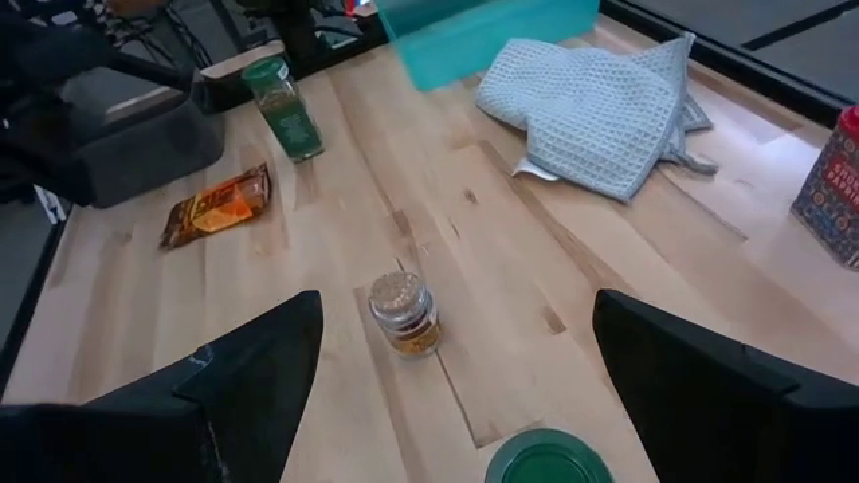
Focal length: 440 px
Tell me whether the tiny grey-lidded jar seen at <404, 315> has to head closer to the camera or farther from the camera to reach the green-capped jar seen at <544, 460>.

Closer.

Based on this camera view, which vertical direction (up or down) moves the gripper away from the tiny grey-lidded jar seen at <404, 315>?

Up.

Which horizontal way, in image terms, does the green-capped jar seen at <544, 460> need to be moved to align with the gripper?

Left.

is the robot's gripper to the right of the tiny grey-lidded jar seen at <404, 315>?

Yes.

